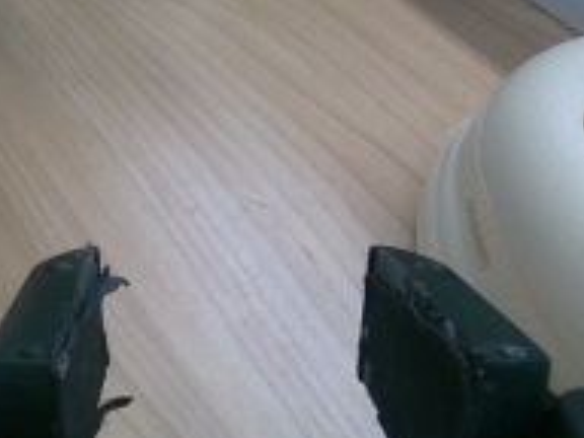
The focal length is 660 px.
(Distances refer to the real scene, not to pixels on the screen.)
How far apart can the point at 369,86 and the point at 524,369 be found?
190mm

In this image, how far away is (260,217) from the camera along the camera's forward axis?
22.1 centimetres

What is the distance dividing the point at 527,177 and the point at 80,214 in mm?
138

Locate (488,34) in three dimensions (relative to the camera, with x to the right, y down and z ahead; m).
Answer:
(0.072, -0.068, 0.268)

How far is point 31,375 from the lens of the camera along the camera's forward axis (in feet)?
0.218

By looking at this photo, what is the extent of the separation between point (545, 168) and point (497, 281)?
2.7cm

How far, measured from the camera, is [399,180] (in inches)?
9.06

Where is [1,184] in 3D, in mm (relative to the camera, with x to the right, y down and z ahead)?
(-104, -13, 226)

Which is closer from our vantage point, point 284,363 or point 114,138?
point 284,363

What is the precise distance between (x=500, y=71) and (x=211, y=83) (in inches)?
4.12

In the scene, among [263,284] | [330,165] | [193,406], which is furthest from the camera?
[330,165]

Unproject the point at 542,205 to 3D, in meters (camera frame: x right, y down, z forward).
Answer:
(0.053, -0.003, 0.154)

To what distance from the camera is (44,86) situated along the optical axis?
0.251 m

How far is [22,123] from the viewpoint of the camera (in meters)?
0.241

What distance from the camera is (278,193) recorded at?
0.226 m

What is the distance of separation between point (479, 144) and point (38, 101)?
0.532 ft

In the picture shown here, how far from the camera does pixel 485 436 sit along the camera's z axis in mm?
76

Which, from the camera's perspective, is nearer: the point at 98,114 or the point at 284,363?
the point at 284,363

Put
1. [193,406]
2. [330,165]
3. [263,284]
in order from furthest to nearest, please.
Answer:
[330,165] > [263,284] > [193,406]

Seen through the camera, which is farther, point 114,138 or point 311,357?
point 114,138

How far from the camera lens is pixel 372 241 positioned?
0.217 m

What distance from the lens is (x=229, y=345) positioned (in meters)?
0.196

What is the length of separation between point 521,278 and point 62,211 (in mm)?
145
